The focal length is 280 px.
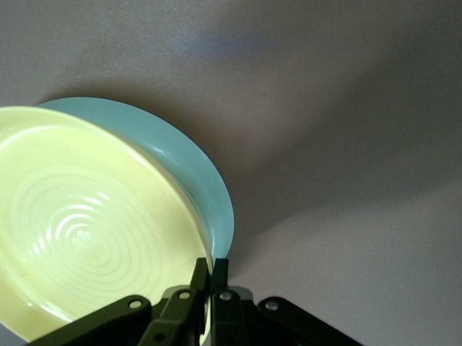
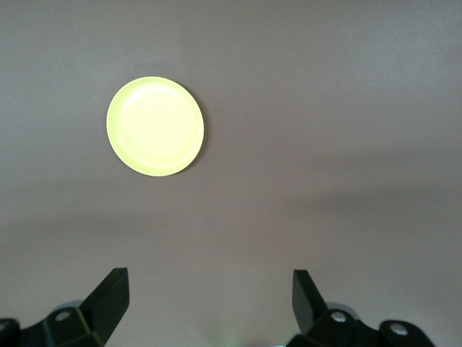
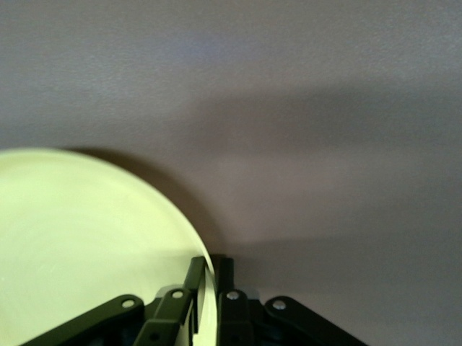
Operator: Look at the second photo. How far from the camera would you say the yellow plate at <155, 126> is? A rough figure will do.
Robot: Somewhere near 54 cm.
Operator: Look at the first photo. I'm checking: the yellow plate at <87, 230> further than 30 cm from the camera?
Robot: No
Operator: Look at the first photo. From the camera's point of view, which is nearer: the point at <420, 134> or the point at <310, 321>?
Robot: Closer: the point at <310, 321>
